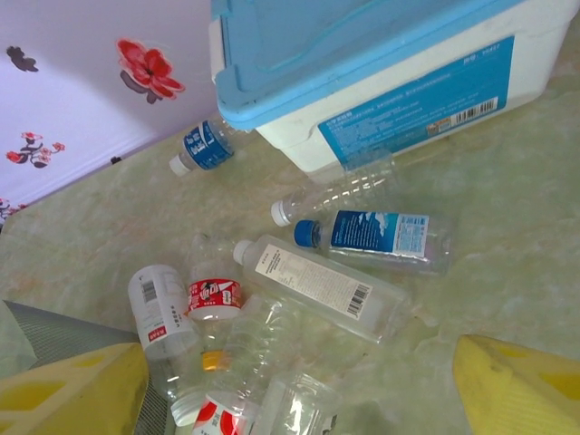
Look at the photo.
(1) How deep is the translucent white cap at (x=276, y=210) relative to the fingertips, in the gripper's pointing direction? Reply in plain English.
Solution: The gripper's remaining advance to be level with the translucent white cap at (x=276, y=210) is 0.329 m.
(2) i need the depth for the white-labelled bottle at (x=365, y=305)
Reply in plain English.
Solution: The white-labelled bottle at (x=365, y=305) sits 0.313 m from the camera.
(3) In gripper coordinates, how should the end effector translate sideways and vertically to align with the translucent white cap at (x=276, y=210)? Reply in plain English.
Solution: In the gripper's frame, pointing the fingers straight at the translucent white cap at (x=276, y=210) calls for a shift of 0.021 m to the left and 0.102 m down.
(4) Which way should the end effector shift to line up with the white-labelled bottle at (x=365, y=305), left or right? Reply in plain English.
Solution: Relative to the gripper, the white-labelled bottle at (x=365, y=305) is on the right.
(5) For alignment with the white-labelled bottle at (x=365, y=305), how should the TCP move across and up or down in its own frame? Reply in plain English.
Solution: To line the gripper up with the white-labelled bottle at (x=365, y=305) in its own frame, it should move 0.063 m to the right and 0.130 m down.
